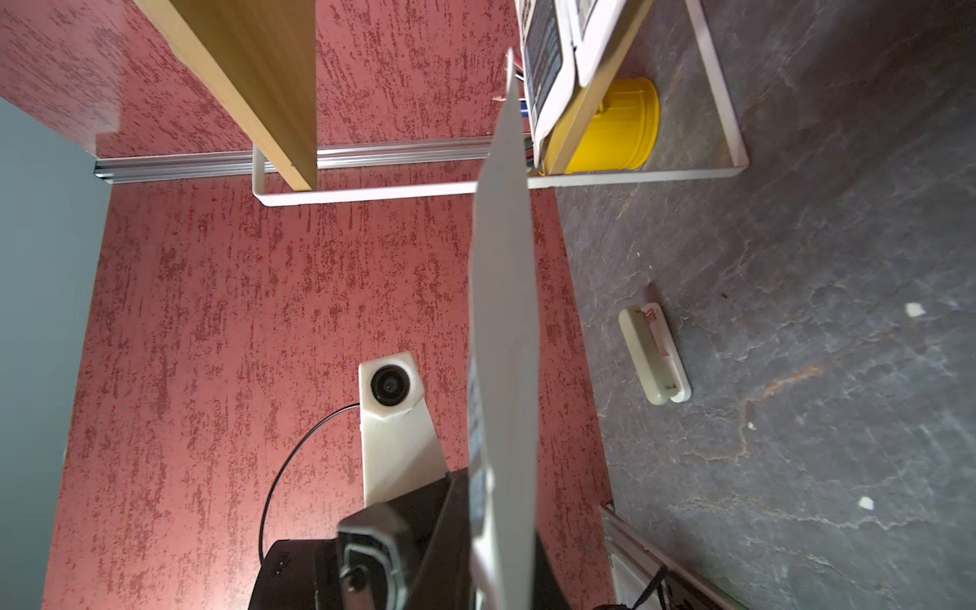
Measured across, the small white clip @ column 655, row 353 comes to 4.7 cm.
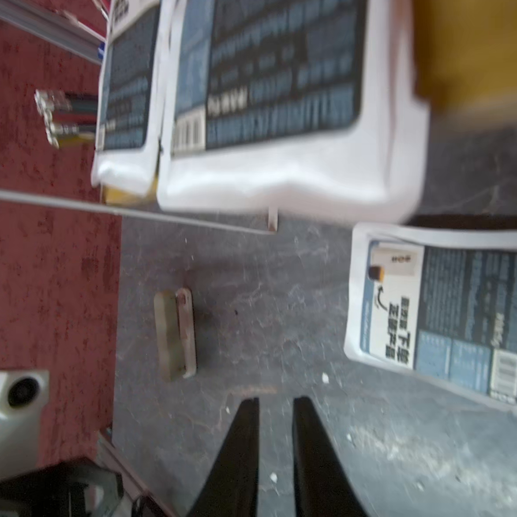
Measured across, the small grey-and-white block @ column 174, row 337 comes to 4.5 cm.
